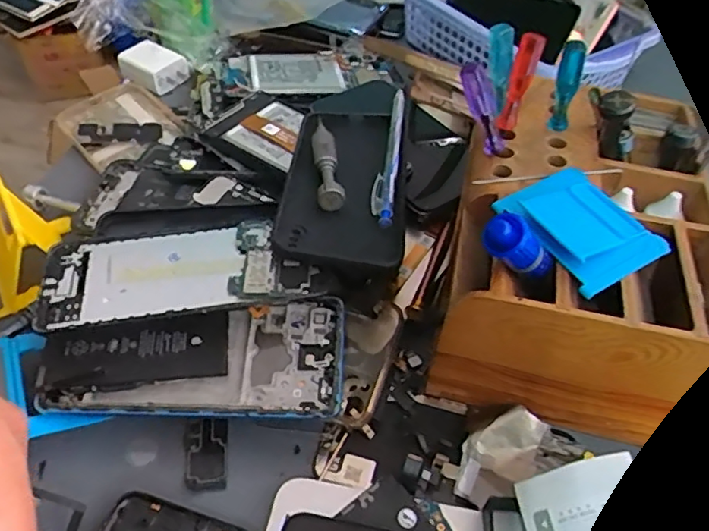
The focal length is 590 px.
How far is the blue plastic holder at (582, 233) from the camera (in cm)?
29.9
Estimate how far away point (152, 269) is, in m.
0.341
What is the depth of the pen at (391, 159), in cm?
41.1
